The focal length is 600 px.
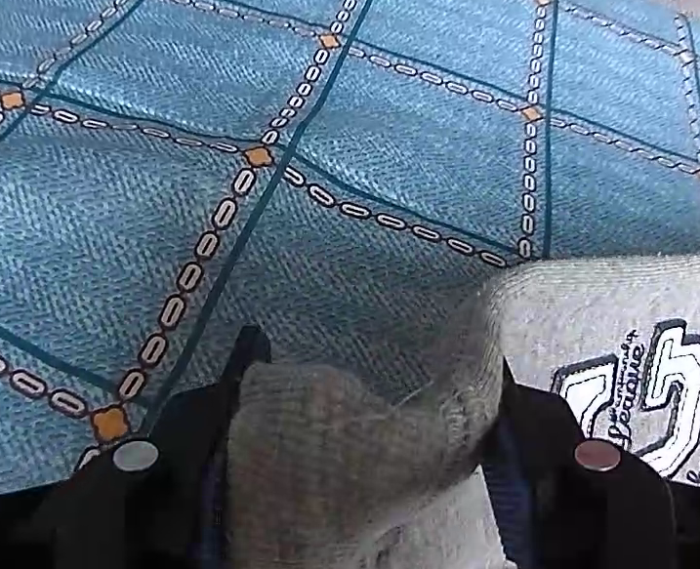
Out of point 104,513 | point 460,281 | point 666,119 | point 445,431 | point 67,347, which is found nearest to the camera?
point 104,513

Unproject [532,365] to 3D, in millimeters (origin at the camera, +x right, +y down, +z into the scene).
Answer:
(41, 19, 131)

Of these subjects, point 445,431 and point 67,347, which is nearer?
point 445,431

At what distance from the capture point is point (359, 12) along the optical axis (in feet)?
1.137

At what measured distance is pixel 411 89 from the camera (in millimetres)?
321

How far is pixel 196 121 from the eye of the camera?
0.262 m

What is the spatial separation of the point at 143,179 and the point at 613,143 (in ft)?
0.872

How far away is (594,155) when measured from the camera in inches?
12.58

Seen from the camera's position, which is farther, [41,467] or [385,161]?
[385,161]

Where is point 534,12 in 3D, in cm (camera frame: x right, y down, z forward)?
(13.1, -18.9, 37.9)

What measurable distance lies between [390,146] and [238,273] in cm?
10.8

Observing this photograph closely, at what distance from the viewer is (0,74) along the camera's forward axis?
0.254 meters

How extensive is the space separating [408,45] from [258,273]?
19.5cm

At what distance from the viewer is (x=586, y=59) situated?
36.6cm

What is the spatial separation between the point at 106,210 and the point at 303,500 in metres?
0.158

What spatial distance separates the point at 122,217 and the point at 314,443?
150 millimetres

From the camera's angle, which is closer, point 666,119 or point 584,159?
point 584,159

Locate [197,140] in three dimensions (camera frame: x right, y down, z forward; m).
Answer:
(-0.067, -0.062, 0.251)

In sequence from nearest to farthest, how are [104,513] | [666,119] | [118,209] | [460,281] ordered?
[104,513]
[118,209]
[460,281]
[666,119]

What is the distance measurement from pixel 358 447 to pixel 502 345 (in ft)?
0.146

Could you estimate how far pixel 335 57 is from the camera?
31.9 cm

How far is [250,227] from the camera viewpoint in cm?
23.1

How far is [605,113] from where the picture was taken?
346mm
